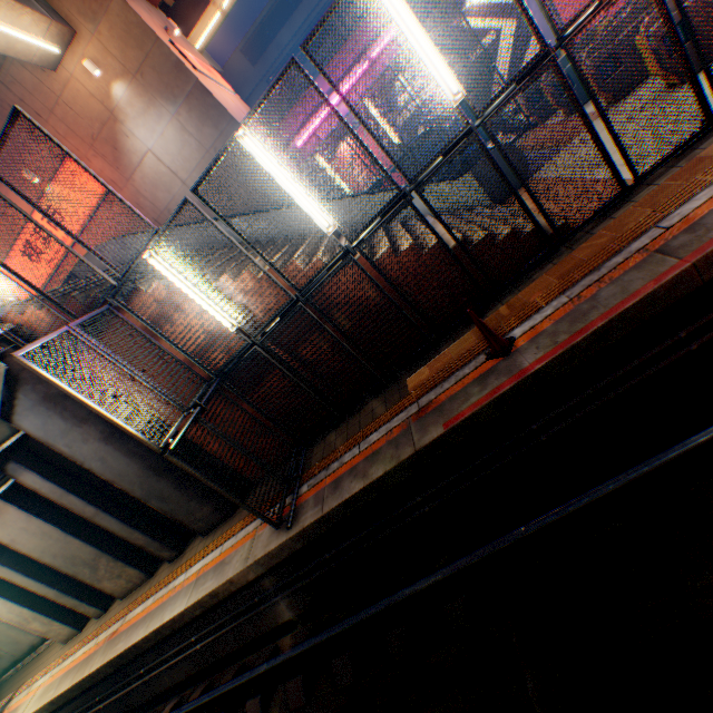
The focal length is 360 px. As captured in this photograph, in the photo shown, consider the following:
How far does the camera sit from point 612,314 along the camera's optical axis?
4.35m

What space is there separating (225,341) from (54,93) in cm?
1289

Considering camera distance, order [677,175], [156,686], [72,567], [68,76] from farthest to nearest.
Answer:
[68,76], [72,567], [156,686], [677,175]

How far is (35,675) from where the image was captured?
11398mm

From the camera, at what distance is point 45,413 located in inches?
288

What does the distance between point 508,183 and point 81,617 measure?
16513mm

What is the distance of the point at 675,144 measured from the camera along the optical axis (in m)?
5.35

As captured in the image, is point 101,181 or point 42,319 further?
point 42,319

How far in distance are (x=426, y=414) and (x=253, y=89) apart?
125ft

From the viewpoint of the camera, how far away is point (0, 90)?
480 inches

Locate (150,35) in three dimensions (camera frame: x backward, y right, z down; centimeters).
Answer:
(-1151, -663, -1038)

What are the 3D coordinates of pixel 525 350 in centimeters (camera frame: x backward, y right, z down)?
(-505, 239, -9)

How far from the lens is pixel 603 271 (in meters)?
4.97

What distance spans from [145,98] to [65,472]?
40.2 ft

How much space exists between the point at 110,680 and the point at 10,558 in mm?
4345

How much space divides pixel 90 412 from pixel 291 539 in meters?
4.98

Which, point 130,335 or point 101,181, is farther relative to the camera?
point 130,335

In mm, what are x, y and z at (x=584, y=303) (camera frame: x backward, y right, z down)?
(-4828, 3085, -717)

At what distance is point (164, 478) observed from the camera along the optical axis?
811 cm

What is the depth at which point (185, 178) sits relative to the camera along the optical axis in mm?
13383

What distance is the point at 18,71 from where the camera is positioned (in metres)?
12.0

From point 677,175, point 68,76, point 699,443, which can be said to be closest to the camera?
point 699,443
